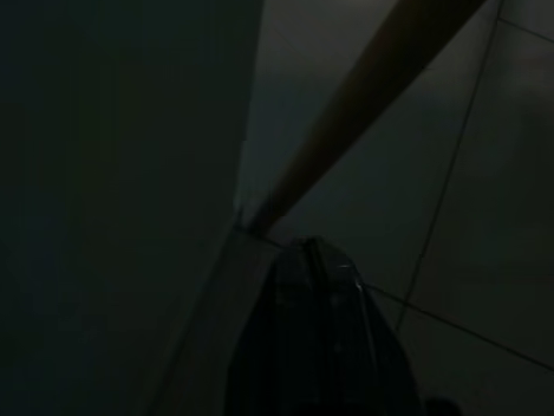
Query: Estimate how far from the lens point column 435, row 222 is. Tell me briefly.
Result: Estimated at 76.3cm.
Query: Estimate how far from the lens point column 421, row 255 is. Tell me briefly.
Result: Estimated at 73.7cm.
Query: Estimate how far from the lens point column 287, row 314 is. Tell me briefly.
Result: Estimated at 7.9cm.
Query: Estimate how far from the lens point column 412, row 247 is. Tell me briefly.
Result: Estimated at 74.1cm.
